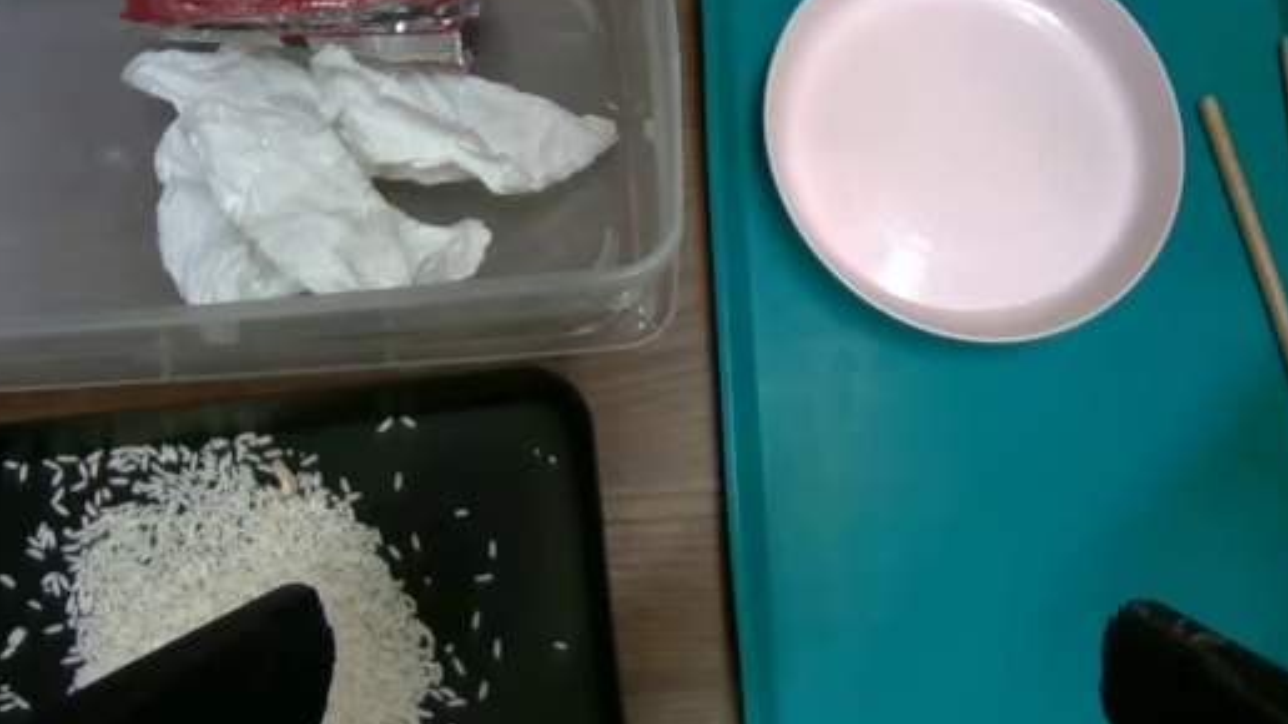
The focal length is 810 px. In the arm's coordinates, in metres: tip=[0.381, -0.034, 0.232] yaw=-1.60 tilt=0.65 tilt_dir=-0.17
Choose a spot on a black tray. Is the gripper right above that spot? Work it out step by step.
Black tray: at (495, 455)
Going straight down, the gripper lands at: (651, 534)
Offset right in the picture ~ -0.063 m
Offset up in the picture ~ 0.030 m
Picture right, in the arm's axes = (cos(yaw), sin(yaw)) = (cos(-1.60), sin(-1.60)) = (-0.029, -1.000)
Picture up, in the arm's axes = (-sin(yaw), cos(yaw)) = (1.000, -0.029)
Move = offset right * picture right + offset up * picture up = -0.063 * (-0.029, -1.000) + 0.030 * (1.000, -0.029) = (0.032, 0.062) m
Goal = tip + move = (0.381, -0.034) + (0.032, 0.062) = (0.413, 0.028) m
Length of the move = sqrt(0.032**2 + 0.062**2) = 0.070 m
Lined up (within 0.02 m)? 0.070 >= 0.02, so no
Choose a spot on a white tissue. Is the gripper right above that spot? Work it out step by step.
White tissue: at (438, 126)
Going straight down, the gripper lands at: (651, 534)
Offset right in the picture ~ -0.084 m
Offset up in the picture ~ 0.149 m
Picture right, in the arm's axes = (cos(yaw), sin(yaw)) = (cos(-1.60), sin(-1.60)) = (-0.029, -1.000)
Picture up, in the arm's axes = (-sin(yaw), cos(yaw)) = (1.000, -0.029)
Move = offset right * picture right + offset up * picture up = -0.084 * (-0.029, -1.000) + 0.149 * (1.000, -0.029) = (0.151, 0.080) m
Goal = tip + move = (0.381, -0.034) + (0.151, 0.080) = (0.532, 0.046) m
Length of the move = sqrt(0.151**2 + 0.080**2) = 0.171 m
Lined up (within 0.02 m)? 0.171 >= 0.02, so no
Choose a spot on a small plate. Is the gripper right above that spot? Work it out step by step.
Small plate: at (977, 141)
Going straight down, the gripper lands at: (651, 534)
Offset right in the picture ~ 0.142 m
Offset up in the picture ~ 0.175 m
Picture right, in the arm's axes = (cos(yaw), sin(yaw)) = (cos(-1.60), sin(-1.60)) = (-0.029, -1.000)
Picture up, in the arm's axes = (-sin(yaw), cos(yaw)) = (1.000, -0.029)
Move = offset right * picture right + offset up * picture up = 0.142 * (-0.029, -1.000) + 0.175 * (1.000, -0.029) = (0.171, -0.147) m
Goal = tip + move = (0.381, -0.034) + (0.171, -0.147) = (0.552, -0.181) m
Length of the move = sqrt(0.171**2 + (-0.147)**2) = 0.225 m
Lined up (within 0.02 m)? 0.225 >= 0.02, so no
